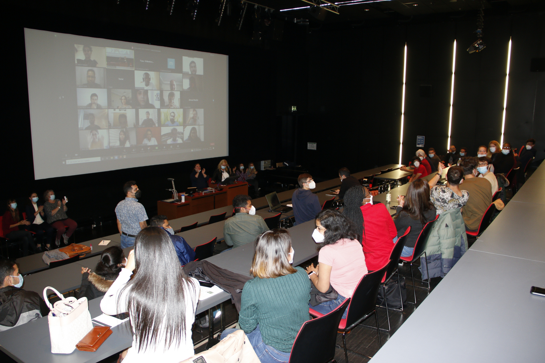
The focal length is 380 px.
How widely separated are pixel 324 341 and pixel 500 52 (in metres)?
10.9

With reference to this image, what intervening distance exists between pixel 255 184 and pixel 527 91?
764 centimetres

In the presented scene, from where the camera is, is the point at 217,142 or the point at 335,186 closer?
the point at 335,186

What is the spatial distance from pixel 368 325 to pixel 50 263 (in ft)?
10.7

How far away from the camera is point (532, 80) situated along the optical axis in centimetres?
983

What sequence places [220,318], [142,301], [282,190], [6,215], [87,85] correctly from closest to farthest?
[142,301] → [220,318] → [6,215] → [87,85] → [282,190]

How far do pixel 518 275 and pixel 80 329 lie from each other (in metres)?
2.63

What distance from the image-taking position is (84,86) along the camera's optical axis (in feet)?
23.7

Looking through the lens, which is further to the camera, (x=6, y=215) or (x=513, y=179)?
(x=513, y=179)

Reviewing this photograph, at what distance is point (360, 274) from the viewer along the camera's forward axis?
110 inches

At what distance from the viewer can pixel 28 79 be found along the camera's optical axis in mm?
6539

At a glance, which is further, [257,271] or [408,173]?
[408,173]

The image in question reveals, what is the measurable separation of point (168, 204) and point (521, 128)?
931cm

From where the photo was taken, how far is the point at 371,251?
3.53m

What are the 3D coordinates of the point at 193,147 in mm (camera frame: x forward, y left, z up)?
(9516, 1995, 871)

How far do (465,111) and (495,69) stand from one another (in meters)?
1.30

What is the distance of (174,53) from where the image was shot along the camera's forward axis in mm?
8625

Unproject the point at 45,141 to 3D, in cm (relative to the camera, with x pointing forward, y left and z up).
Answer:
(690, 416, 74)

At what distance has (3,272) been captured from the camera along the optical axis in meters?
2.79

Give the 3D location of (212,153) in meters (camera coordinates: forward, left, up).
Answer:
(10.03, 1.61, 0.75)

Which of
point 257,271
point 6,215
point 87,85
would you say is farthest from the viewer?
point 87,85

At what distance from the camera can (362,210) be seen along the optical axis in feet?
11.5

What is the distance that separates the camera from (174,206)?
755 centimetres
